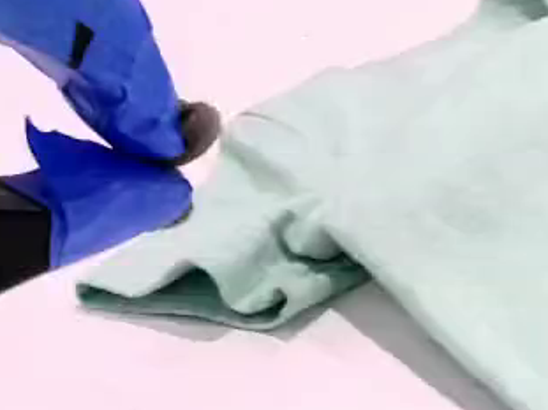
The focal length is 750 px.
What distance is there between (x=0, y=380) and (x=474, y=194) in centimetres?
12.1

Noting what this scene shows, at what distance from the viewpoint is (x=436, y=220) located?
0.17 m

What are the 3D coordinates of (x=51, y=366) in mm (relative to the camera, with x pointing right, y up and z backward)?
(-52, -42, -177)

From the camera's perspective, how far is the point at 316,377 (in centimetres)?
15.0

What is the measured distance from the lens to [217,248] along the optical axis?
0.583 feet

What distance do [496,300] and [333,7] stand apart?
31.7 centimetres

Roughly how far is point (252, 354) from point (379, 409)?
0.03 meters

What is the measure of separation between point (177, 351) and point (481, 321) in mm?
67

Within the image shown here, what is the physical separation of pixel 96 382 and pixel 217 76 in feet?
0.75

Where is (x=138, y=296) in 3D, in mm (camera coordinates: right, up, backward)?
(-33, -24, -181)

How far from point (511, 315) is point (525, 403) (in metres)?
0.02

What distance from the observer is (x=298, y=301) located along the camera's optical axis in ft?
0.54

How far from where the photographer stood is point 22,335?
194mm

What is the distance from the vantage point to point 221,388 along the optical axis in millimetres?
154

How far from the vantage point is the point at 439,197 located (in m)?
0.18

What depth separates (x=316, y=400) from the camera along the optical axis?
0.14 meters

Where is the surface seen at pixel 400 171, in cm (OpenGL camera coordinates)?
(3.3, 1.0, -19.8)

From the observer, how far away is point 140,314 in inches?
7.37
